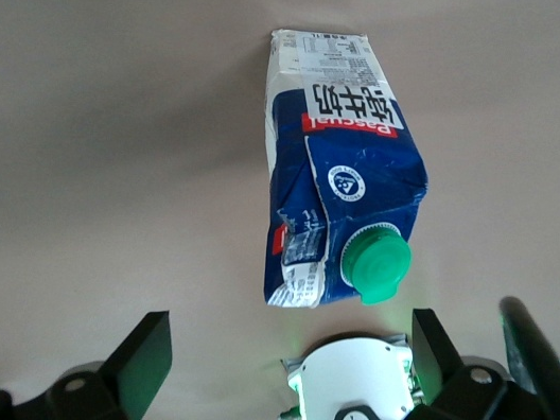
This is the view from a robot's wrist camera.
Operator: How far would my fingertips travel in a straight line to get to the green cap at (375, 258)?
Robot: My estimate: 4.4 centimetres.
